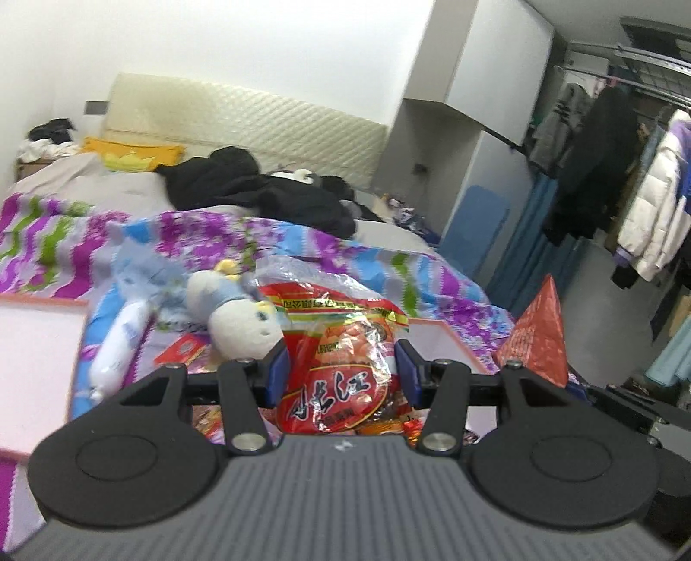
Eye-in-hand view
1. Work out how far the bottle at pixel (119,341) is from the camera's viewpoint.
42 cm
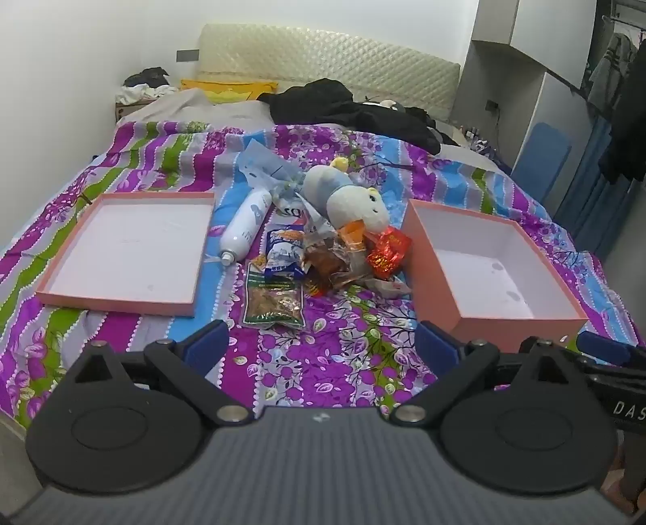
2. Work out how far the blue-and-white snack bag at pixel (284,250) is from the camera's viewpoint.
53 cm
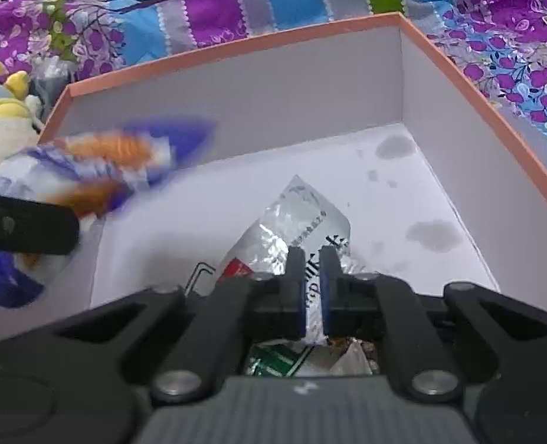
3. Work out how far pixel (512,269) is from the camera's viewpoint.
24 cm
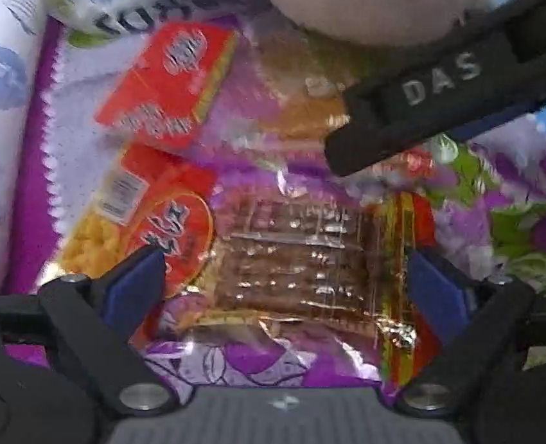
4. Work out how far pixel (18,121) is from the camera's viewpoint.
20 cm
